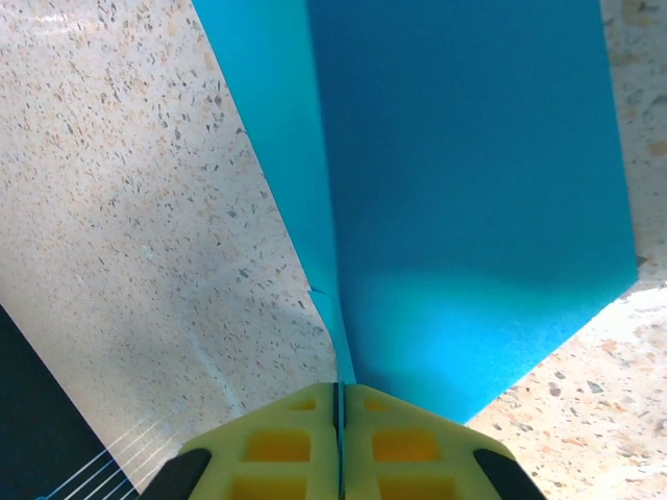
Checking: how far is point column 166, row 235 from my camera right now, in millimetres? Answer: 189mm
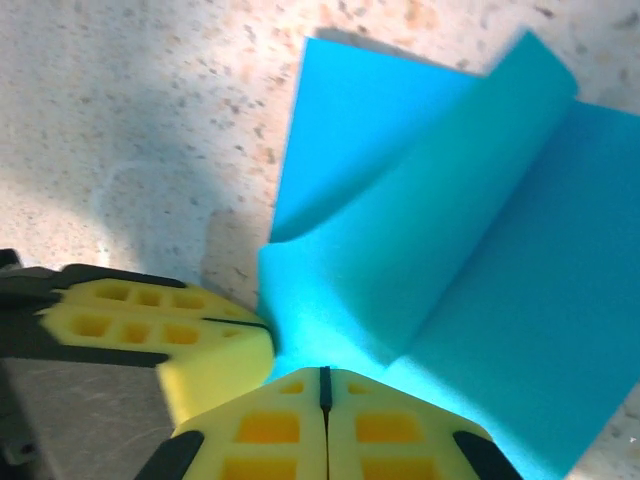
Checking: how far is point column 105, row 73 from my camera right now, in millimetres? Answer: 169mm
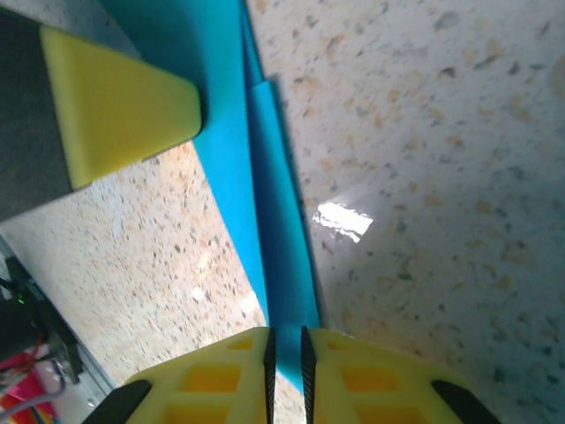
Checking: how far is point column 454, row 185 from my camera right now, in millimetres? Answer: 65mm
